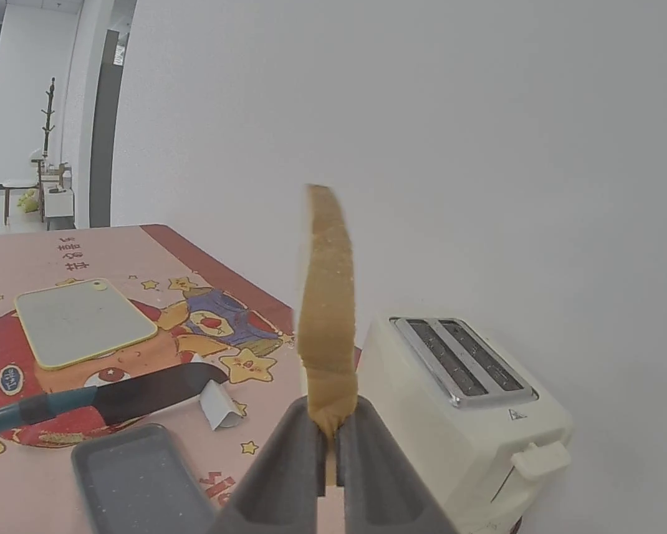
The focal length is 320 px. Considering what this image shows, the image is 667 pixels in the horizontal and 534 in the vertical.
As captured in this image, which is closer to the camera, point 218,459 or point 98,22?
point 218,459

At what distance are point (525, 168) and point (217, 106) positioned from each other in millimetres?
773

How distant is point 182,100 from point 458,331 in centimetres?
104.7

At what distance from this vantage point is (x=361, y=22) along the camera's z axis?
471 mm

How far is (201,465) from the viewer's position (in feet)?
0.991

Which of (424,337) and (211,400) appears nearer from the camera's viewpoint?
(424,337)

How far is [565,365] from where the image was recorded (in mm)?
360

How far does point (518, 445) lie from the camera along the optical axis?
0.197 metres

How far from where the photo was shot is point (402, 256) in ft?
1.630

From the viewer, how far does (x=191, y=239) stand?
0.942m

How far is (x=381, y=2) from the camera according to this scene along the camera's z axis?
437mm

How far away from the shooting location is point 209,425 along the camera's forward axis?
35.7cm

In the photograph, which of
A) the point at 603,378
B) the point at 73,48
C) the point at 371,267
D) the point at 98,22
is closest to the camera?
the point at 603,378

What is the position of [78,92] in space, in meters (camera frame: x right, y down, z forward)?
(-2.547, -1.658, 2.378)

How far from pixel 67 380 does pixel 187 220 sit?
2.225ft

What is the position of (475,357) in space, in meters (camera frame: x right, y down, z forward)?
(0.140, 0.092, 0.304)

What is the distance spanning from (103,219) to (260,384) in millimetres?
3216

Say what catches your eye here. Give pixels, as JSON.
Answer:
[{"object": "bread", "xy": [326, 310]}]
